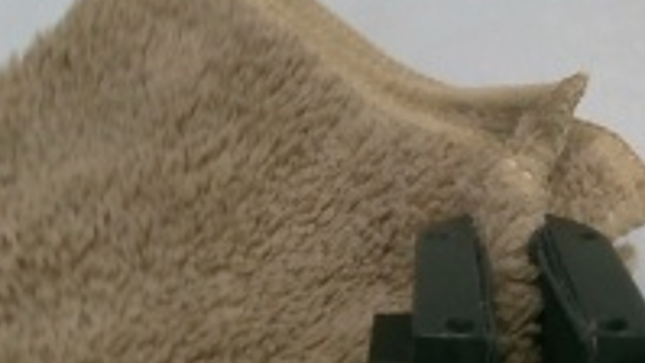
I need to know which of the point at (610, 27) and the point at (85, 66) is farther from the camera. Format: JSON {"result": "point at (610, 27)"}
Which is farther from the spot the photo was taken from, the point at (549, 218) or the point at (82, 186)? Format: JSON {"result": "point at (82, 186)"}
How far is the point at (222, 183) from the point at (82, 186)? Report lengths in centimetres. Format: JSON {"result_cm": 2.1}
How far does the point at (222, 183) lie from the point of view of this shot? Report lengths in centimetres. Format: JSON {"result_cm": 11.3}
